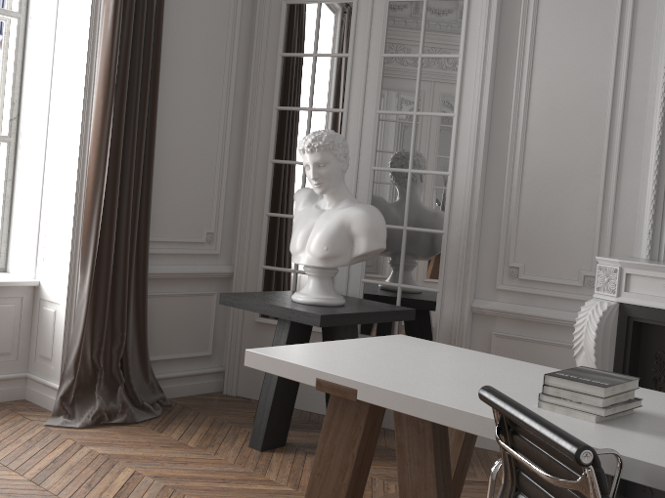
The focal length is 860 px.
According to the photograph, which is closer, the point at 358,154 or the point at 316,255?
the point at 316,255

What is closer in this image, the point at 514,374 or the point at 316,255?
the point at 514,374

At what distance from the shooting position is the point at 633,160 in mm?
4466

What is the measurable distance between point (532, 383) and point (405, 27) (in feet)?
8.81

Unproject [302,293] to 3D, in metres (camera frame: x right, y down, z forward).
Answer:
(-0.16, 0.23, 4.54)

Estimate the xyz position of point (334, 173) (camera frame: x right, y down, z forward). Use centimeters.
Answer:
(1, -39, 447)

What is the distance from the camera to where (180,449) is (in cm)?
434

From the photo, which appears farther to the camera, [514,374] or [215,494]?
[215,494]

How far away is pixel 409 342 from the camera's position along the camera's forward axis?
3.58m

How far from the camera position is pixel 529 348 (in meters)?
4.72

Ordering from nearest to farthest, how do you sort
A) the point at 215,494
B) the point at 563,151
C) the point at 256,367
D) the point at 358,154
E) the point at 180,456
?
the point at 256,367 → the point at 215,494 → the point at 180,456 → the point at 563,151 → the point at 358,154

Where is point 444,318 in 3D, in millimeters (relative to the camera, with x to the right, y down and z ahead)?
(632, 393, 4893)

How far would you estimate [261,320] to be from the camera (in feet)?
17.8

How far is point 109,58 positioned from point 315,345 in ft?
7.39

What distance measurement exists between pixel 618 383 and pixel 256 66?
139 inches

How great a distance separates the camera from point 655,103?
4.36 metres

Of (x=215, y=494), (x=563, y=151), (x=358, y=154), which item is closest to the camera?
(x=215, y=494)

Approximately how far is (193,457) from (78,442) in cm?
58

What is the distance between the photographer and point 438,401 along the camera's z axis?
8.37 ft

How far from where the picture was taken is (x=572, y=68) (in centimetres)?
460

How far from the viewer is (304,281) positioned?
209 inches

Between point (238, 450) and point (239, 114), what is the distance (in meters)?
2.18

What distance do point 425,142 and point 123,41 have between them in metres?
1.77
